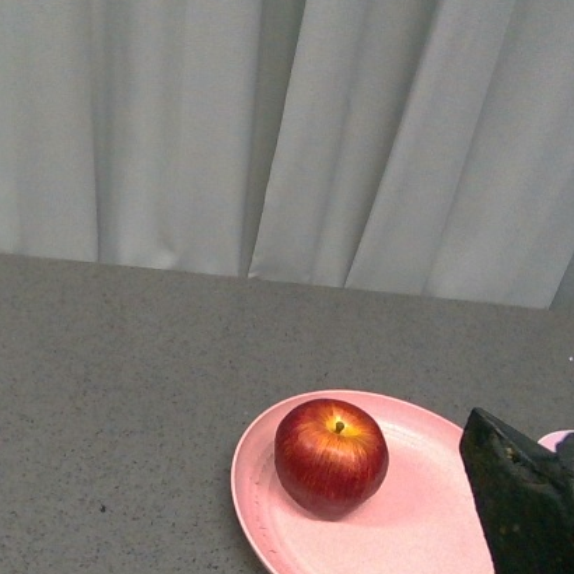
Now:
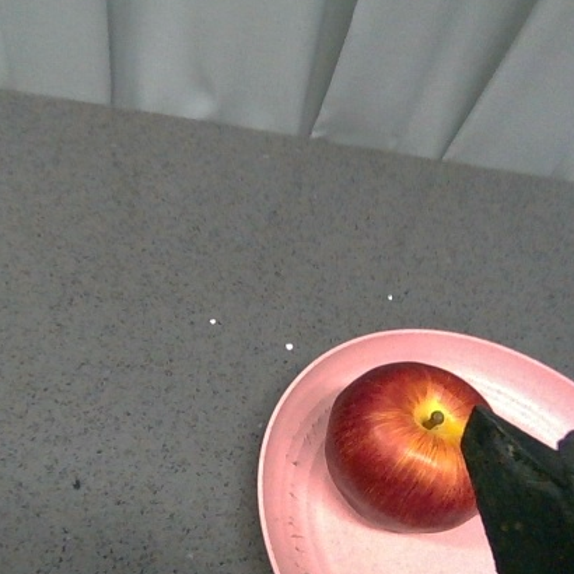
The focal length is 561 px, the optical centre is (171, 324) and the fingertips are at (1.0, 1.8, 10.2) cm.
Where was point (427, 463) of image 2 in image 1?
[334, 451]
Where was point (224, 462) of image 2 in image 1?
[207, 488]
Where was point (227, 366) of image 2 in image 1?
[202, 428]
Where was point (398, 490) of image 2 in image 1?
[321, 472]
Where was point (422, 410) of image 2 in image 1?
[330, 422]
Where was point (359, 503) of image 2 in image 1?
[299, 493]
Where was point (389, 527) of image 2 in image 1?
[324, 514]
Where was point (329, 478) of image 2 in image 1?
[281, 487]
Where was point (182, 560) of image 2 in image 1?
[184, 551]
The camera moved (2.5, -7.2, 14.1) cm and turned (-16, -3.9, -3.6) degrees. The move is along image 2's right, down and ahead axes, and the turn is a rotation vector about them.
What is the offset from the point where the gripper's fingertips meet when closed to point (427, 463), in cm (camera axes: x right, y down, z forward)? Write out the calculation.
Same point in image 1: (334, 451)
Lens distortion: small
Without the rotation = (334, 451) rotated by (16, 3.9, 3.6) degrees = (368, 304)
Shift in y = 304 - 463 = -159 px
Pixels from centre = 304 - 324 = -20 px
Depth = (focal length × move down - pixels from centre × move ahead) / shift = (561 × (-7.2) - (-20) × 14.1) / (-159) = (-4039.2 - (-282)) / (-159) = -3757.2 / (-159) = 23.6 cm
Right of the camera = (x - centre x) × depth / focal length = (427 - 171) × 23.6 / 561 = 10.8 cm
Down from the camera = (y - centre y) × depth / focal length = (463 - 324) × 23.6 / 561 = 5.8 cm
Offset = (right, down, depth) - fingertips = (10.8, 5.8, 23.6) - (1.0, 1.8, 10.2) = (9.8, 4.0, 13.4) cm
Would closing now pinch that exact spot? no
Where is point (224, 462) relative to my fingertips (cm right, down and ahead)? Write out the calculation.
Same point in image 1: (207, 488)
Lens distortion: small
Without the rotation = (207, 488) rotated by (16, 3.9, 3.6) degrees = (238, 330)
Shift in y = 330 - 462 = -132 px
Pixels from centre = 330 - 324 = 6 px
Depth = (focal length × move down - pixels from centre × move ahead) / shift = (561 × (-7.2) - 6 × 14.1) / (-132) = (-4039.2 - 84.6) / (-132) = -4123.8 / (-132) = 31.2 cm
Right of the camera = (x - centre x) × depth / focal length = (224 - 171) × 31.2 / 561 = 2.9 cm
Down from the camera = (y - centre y) × depth / focal length = (462 - 324) × 31.2 / 561 = 7.7 cm
Offset = (right, down, depth) - fingertips = (2.9, 7.7, 31.2) - (1.0, 1.8, 10.2) = (1.9, 5.9, 21.0) cm
Would closing now pinch that exact spot? no
